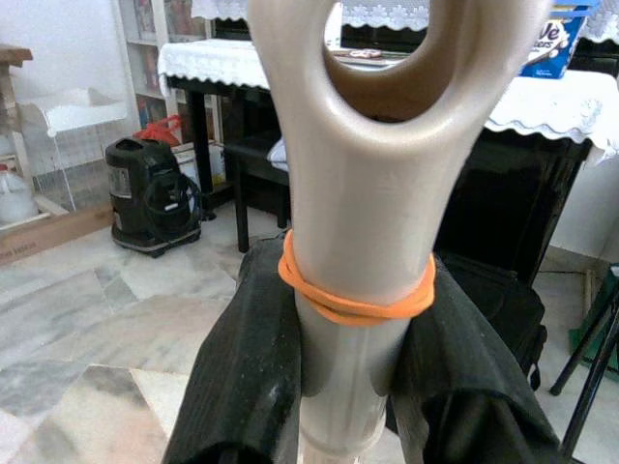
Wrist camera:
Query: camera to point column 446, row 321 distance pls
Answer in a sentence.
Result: The image puts point column 446, row 321 at a depth of 2.7 inches.
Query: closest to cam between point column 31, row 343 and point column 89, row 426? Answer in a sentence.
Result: Comparing how far point column 31, row 343 and point column 89, row 426 are from the camera, the nearer is point column 89, row 426.
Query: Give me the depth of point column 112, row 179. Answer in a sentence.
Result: Point column 112, row 179 appears at a camera distance of 56.5 inches.
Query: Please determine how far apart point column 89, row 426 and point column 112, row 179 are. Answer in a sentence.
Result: The distance from point column 89, row 426 to point column 112, row 179 is 33.7 inches.
